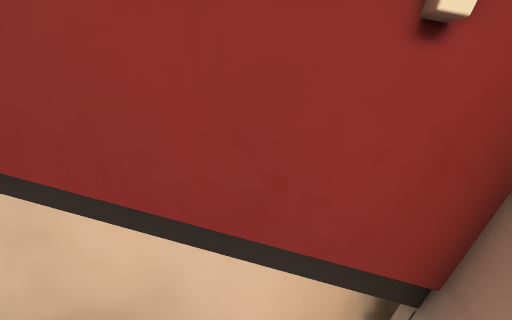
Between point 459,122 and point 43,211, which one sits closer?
point 459,122

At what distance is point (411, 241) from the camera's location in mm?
218

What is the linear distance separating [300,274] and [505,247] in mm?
178

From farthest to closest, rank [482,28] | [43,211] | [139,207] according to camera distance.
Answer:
[43,211]
[139,207]
[482,28]

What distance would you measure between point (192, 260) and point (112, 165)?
229 millimetres

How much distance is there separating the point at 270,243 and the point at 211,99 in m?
0.155

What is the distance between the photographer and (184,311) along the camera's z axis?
44.5cm

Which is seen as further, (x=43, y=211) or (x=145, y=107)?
(x=43, y=211)

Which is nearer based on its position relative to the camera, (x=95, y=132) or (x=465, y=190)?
(x=465, y=190)

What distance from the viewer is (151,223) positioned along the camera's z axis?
272mm

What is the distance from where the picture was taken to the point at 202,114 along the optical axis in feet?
0.670

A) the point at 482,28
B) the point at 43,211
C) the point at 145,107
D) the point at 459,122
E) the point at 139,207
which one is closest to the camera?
the point at 482,28

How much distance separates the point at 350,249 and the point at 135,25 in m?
0.277

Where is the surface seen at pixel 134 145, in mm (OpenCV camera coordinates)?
(-118, -14, 226)

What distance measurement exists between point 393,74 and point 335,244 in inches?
6.31

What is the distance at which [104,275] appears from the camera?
17.43 inches

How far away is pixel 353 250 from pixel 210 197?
15.2 cm

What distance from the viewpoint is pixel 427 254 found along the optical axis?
22.0 cm

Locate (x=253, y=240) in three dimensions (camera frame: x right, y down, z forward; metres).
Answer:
(-0.003, 0.085, 0.246)

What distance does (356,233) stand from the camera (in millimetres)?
224

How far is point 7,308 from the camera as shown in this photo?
21.16 inches

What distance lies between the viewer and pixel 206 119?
0.205m

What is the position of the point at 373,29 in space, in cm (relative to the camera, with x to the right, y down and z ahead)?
(8.2, -9.1, 16.3)
